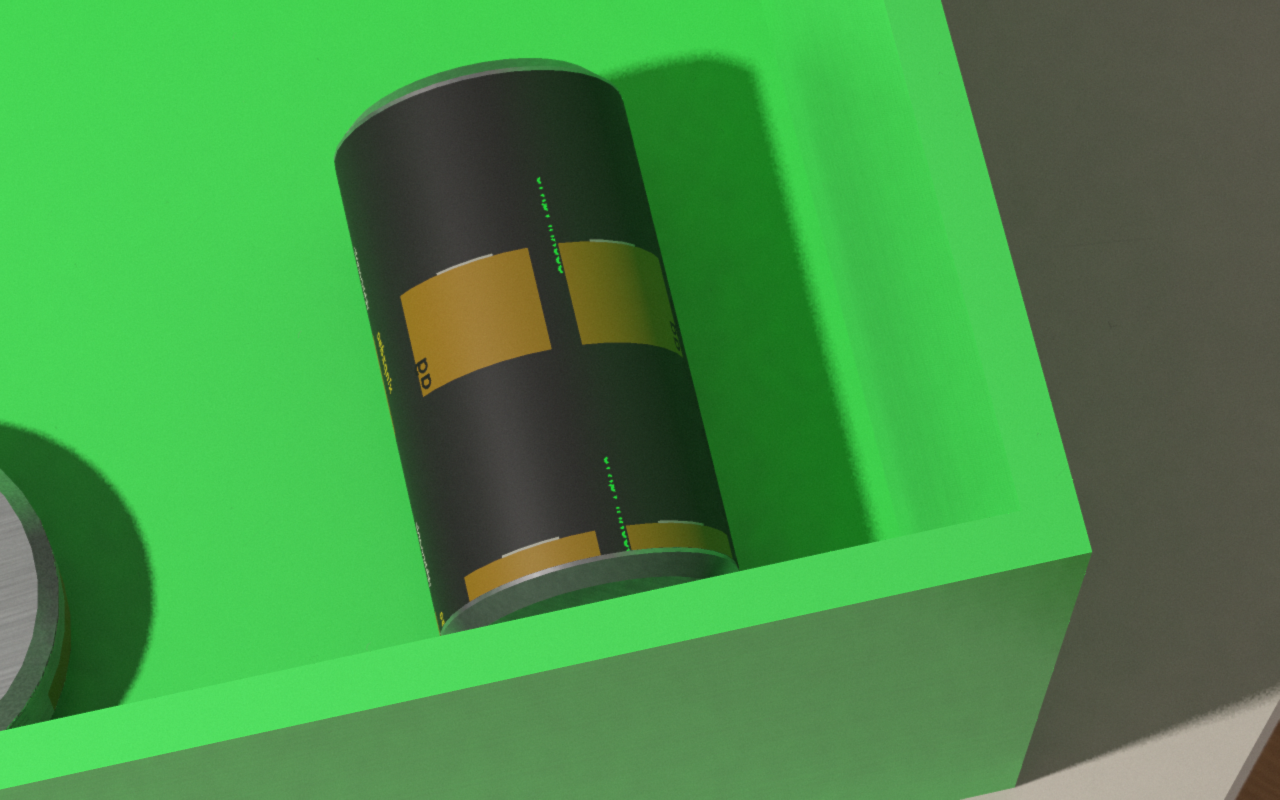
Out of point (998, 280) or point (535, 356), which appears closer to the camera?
point (998, 280)

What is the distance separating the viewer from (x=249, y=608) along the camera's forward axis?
3.454 feet

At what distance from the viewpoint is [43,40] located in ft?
3.605

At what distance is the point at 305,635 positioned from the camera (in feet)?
3.448

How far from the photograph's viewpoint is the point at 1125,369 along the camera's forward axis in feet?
3.535

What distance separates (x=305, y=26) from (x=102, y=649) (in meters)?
0.157

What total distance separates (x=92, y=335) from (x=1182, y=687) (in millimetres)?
258

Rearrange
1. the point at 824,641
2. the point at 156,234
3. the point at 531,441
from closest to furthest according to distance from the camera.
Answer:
the point at 824,641, the point at 531,441, the point at 156,234

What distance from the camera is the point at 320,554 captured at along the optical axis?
3.469 feet

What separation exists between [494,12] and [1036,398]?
9.91 inches

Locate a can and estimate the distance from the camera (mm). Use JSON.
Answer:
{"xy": [528, 343], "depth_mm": 1004}

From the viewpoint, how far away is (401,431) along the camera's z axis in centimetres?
102.3

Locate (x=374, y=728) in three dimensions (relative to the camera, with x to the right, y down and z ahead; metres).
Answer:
(-0.050, 0.061, 0.885)

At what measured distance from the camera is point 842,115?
1011 millimetres

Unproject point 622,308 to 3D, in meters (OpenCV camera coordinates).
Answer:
(-0.004, -0.020, 1.014)

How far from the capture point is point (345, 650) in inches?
41.33

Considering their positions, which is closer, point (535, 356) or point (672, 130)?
point (535, 356)

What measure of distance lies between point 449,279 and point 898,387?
99 millimetres
